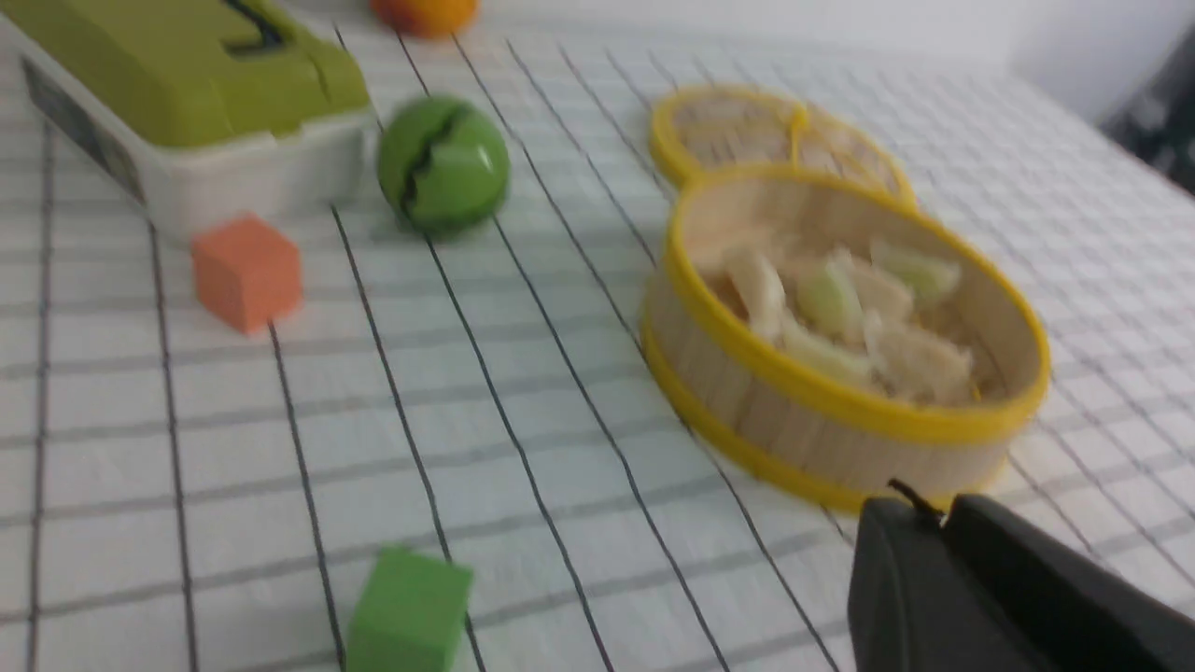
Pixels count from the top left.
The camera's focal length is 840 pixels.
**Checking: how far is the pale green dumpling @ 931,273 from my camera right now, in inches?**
21.1 inches

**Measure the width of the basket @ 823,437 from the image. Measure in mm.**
203 millimeters

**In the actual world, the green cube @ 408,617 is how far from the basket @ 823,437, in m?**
0.213 meters

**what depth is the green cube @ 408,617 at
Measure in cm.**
29.2 centimeters

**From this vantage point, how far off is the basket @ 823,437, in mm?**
406 millimeters

